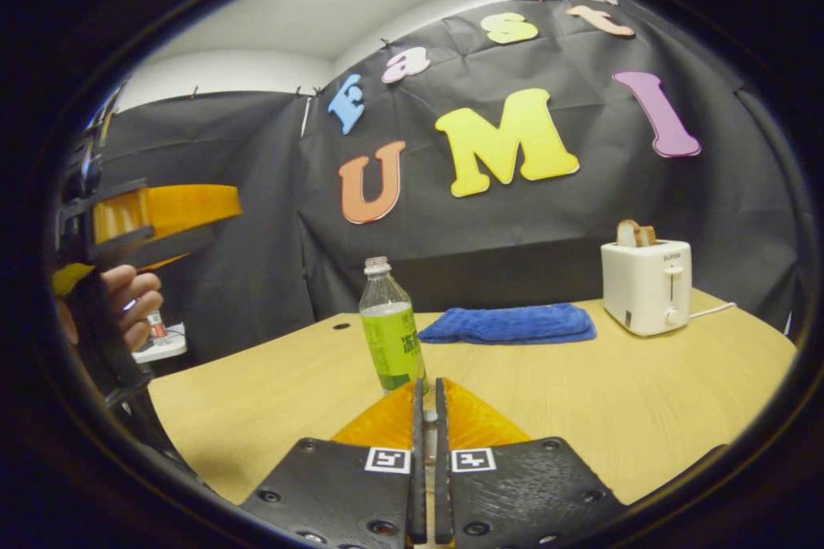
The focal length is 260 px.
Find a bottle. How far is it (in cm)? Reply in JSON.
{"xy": [384, 307], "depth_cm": 26.1}
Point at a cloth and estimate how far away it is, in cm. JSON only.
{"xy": [555, 323], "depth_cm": 43.4}
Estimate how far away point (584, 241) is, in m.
0.517
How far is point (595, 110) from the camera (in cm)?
42.5
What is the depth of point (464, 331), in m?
0.498
